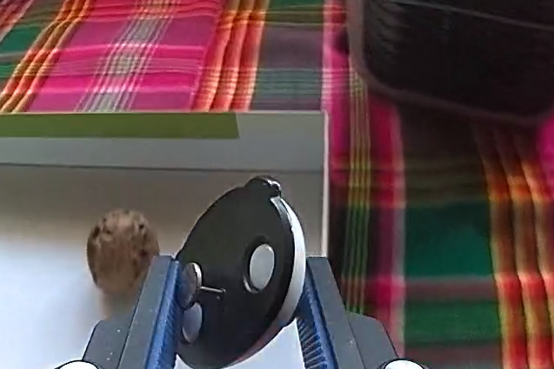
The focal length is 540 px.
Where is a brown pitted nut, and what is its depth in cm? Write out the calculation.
Location: (123, 244)
Endpoints: (98, 286), (141, 214)
Apparent size = √((141 - 98)² + (286 - 214)²) = 84 px
True size ≈ 3.2 cm
Depth = focal length · true size / apparent size = 540 · 3.2 / 84 = 20.6 cm
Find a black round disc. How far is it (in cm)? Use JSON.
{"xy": [248, 220], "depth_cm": 11.6}
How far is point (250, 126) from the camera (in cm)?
21.9
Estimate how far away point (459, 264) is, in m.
0.191
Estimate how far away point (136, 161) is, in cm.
24.4
